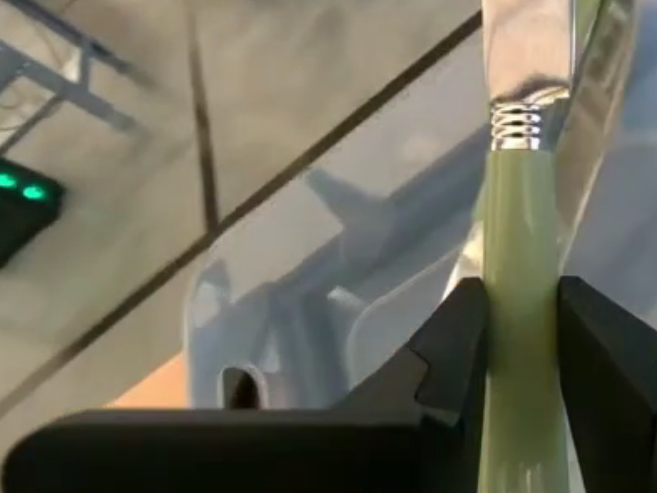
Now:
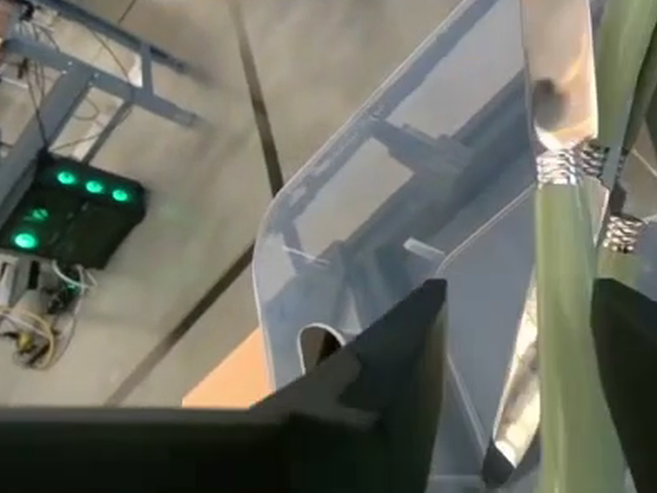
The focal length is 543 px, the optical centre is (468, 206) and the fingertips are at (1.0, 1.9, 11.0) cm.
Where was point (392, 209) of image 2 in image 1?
[322, 258]
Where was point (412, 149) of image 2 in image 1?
[347, 204]
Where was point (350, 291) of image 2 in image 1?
[272, 330]
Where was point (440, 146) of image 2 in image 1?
[374, 205]
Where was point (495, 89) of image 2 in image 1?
[434, 156]
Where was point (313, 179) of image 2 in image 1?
[252, 221]
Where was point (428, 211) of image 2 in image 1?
[357, 263]
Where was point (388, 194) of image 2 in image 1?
[320, 244]
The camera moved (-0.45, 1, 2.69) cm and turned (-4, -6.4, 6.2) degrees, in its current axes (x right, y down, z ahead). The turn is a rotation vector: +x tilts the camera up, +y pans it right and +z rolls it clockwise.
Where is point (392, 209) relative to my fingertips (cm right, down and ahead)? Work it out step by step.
Same point in image 1: (322, 258)
Lens distortion: small
With the camera's turn undone = (322, 258) rotated by (4, 6.4, -6.2) degrees = (390, 231)
Parallax in y = 231 - 209 = 22 px
Pixels from centre = 231 - 206 = 25 px
Depth = (focal length × move down - pixels from centre × move ahead) / parallax = (543 × 1 - 25 × 2.69) / 22 = (543 - 67.25) / 22 = 475.75 / 22 = 21.6 cm
Right of the camera = (x - centre x) × depth / focal length = (392 - 468) × 21.6 / 543 = -3.0 cm
Down from the camera = (y - centre y) × depth / focal length = (209 - 206) × 21.6 / 543 = 0.1 cm
Offset = (right, down, depth) - fingertips = (-3.0, 0.1, 21.6) - (1.0, 1.9, 11.0) = (-4.0, -1.8, 10.6) cm
If I closed now, would that point be between the fingertips? no
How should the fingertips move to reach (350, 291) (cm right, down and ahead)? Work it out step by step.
Same point in image 1: (272, 330)
Lens distortion: small
With the camera's turn undone = (272, 330) rotated by (4, 6.4, -6.2) degrees = (352, 304)
Parallax in y = 304 - 291 = 13 px
Pixels from centre = 304 - 206 = 98 px
Depth = (focal length × move down - pixels from centre × move ahead) / parallax = (543 × 1 - 98 × 2.69) / 13 = (543 - 263.62) / 13 = 279.38 / 13 = 21.5 cm
Right of the camera = (x - centre x) × depth / focal length = (350 - 468) × 21.5 / 543 = -4.7 cm
Down from the camera = (y - centre y) × depth / focal length = (291 - 206) × 21.5 / 543 = 3.4 cm
Offset = (right, down, depth) - fingertips = (-4.7, 3.4, 21.5) - (1.0, 1.9, 11.0) = (-5.7, 1.5, 10.5) cm
If I closed now, would that point be between the fingertips? no
